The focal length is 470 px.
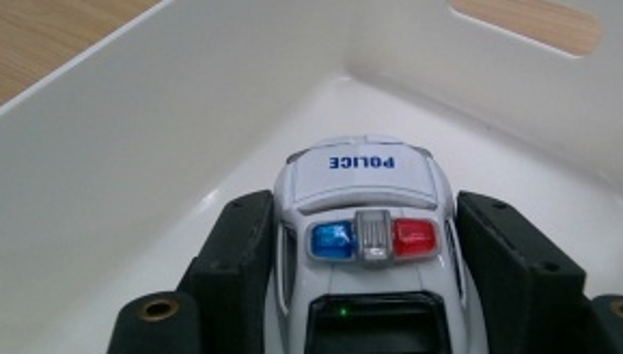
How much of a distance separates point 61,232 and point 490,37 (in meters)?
0.21

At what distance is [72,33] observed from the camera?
0.35 m

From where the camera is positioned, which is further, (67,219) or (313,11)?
(313,11)

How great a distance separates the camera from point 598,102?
0.21m

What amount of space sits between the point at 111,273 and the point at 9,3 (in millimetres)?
286

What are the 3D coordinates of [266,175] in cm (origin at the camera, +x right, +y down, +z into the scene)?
(-2.4, 0.0, 24.9)

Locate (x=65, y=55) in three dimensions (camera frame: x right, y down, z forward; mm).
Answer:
(-170, -84, 333)

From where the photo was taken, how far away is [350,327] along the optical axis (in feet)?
0.26

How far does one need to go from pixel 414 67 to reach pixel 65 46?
0.805 feet

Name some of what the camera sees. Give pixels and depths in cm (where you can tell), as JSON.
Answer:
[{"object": "white plastic tub", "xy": [85, 160], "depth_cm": 18.7}, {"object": "white toy police car", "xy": [367, 268]}]

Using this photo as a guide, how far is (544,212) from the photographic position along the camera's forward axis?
0.721 feet

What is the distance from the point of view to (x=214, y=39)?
0.694 ft

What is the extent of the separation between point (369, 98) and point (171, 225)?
0.13m

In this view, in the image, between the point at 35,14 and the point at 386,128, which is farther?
the point at 35,14

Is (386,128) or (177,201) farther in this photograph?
(386,128)

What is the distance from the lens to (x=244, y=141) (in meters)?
0.25

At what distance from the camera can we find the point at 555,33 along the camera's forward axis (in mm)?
300

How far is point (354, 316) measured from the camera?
0.08 metres
